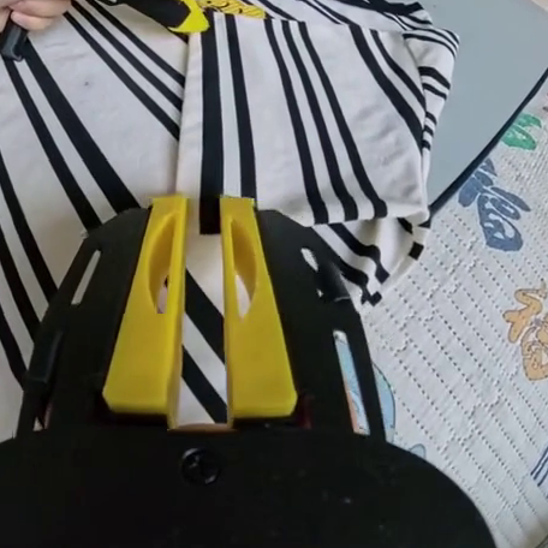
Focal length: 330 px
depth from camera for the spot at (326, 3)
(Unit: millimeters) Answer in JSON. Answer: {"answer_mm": 541}
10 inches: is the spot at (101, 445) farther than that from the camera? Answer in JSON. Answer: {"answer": false}
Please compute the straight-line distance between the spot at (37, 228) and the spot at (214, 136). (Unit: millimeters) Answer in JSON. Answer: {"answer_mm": 223}
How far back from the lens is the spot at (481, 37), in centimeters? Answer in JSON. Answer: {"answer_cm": 66.5}
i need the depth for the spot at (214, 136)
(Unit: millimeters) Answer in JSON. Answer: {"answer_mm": 354}
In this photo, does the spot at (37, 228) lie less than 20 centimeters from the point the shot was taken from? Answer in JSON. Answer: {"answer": false}
